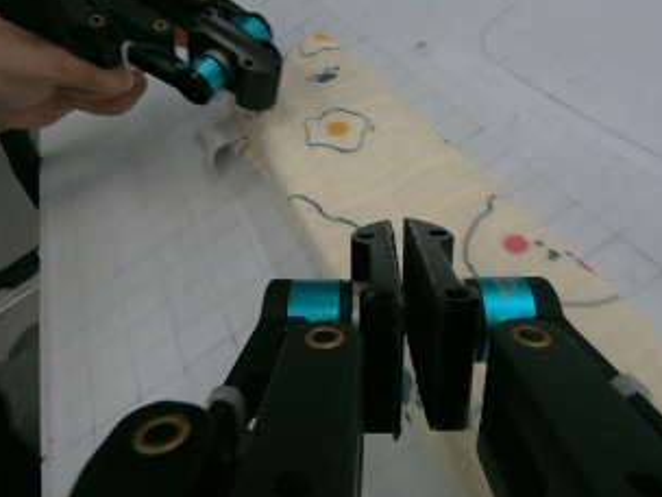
greater camera distance (the point at [68, 369], the point at [595, 369]): the point at [68, 369]
the point at [545, 92] distance from viewpoint: 0.207 metres
the point at [377, 168] distance from the point at [545, 92]: 0.087 metres
